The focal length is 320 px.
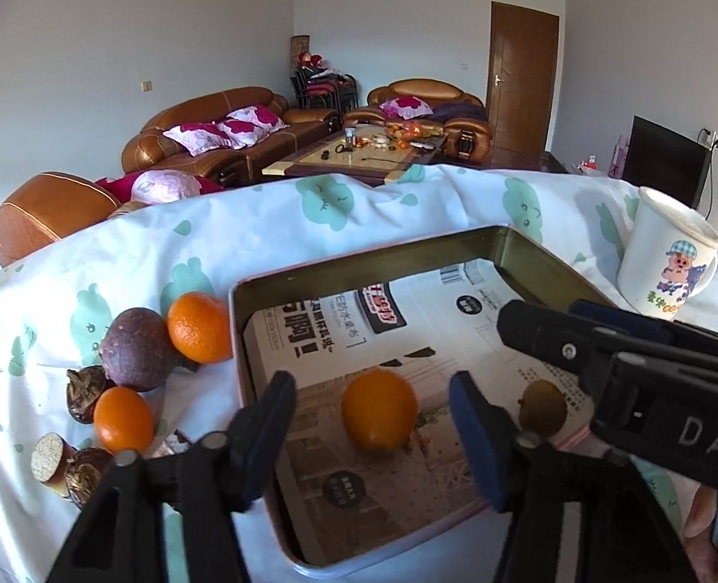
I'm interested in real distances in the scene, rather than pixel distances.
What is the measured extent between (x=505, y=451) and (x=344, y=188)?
0.218 metres

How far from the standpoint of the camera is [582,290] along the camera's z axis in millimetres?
166

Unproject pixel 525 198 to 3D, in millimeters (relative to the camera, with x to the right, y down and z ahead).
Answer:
(150, -85, 254)

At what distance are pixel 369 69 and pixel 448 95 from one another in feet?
3.747

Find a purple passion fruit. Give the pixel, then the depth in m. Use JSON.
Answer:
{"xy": [136, 349], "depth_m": 0.142}

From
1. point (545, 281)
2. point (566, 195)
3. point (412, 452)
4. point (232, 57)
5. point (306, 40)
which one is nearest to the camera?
point (412, 452)

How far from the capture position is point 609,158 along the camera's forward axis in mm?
1995

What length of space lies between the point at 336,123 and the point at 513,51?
2.501 meters

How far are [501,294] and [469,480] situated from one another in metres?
0.145

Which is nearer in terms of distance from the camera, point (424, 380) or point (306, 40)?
point (424, 380)

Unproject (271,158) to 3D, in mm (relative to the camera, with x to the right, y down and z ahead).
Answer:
(-669, -1006, 2219)

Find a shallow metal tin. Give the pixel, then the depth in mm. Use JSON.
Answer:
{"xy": [380, 258], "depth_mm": 203}

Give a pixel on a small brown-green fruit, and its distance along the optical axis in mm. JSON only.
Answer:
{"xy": [542, 406], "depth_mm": 130}

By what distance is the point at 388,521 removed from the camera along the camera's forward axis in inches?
4.37

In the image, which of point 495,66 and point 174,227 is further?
point 495,66

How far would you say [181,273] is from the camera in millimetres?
205

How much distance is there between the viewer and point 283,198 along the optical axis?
224 millimetres

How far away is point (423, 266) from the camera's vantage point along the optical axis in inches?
8.83

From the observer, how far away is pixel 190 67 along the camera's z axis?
2119 millimetres

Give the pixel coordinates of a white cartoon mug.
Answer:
(668, 252)

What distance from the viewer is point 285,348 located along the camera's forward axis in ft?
0.610
